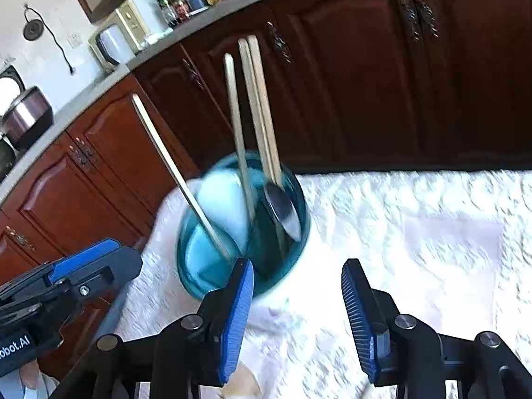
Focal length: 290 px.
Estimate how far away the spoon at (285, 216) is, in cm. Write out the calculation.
Physical size ≈ 4.4 cm
Edges: (268, 182), (298, 241)
Size in pixels = √((298 - 268)² + (241 - 182)²) = 66 px
Depth = focal length · physical size / size in pixels = 290 · 4.4 / 66 = 19.3 cm
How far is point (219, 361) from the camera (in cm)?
7.0
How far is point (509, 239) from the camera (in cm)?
20.4
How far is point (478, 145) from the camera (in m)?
0.788
